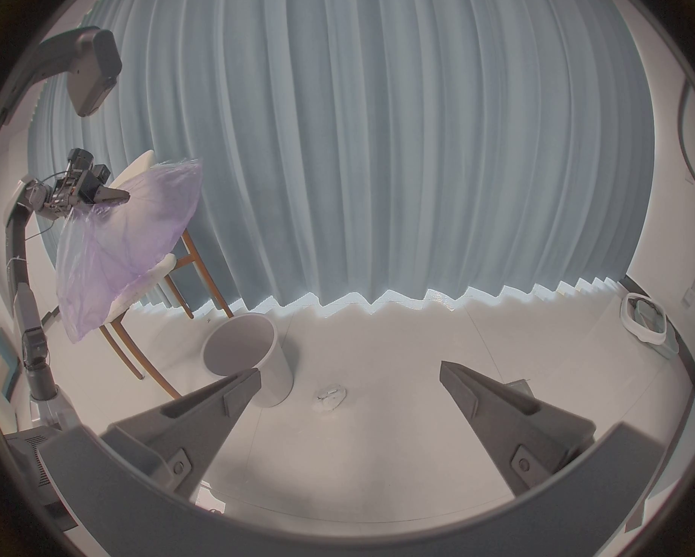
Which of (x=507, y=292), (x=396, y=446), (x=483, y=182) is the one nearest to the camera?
(x=396, y=446)

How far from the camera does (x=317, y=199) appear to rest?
66.1 centimetres

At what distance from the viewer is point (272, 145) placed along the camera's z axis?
0.56 meters

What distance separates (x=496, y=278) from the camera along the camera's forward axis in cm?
76.1

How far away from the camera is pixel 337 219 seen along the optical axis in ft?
2.29

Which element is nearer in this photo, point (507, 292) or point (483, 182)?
point (483, 182)

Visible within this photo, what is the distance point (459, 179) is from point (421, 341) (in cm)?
58.1

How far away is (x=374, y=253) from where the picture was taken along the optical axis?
742mm

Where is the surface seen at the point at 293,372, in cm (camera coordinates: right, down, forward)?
(-18.4, 32.1, 62.4)

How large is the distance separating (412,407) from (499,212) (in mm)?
736

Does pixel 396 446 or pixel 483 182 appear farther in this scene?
pixel 483 182

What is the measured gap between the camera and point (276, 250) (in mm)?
767

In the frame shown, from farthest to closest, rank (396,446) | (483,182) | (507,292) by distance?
(507,292), (483,182), (396,446)

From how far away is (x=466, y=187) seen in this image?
1.829 feet

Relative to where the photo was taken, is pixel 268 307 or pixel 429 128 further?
pixel 268 307

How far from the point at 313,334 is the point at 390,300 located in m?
0.38

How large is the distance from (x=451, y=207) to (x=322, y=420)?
2.586ft

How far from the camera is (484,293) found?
838 millimetres

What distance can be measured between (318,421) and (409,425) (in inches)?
9.81

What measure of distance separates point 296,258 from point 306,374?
463mm

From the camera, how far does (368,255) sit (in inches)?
29.61

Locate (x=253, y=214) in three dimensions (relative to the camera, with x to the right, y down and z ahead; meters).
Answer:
(-0.344, -0.230, 0.652)

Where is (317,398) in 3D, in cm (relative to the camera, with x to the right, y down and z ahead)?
(-8.9, 35.4, 52.3)
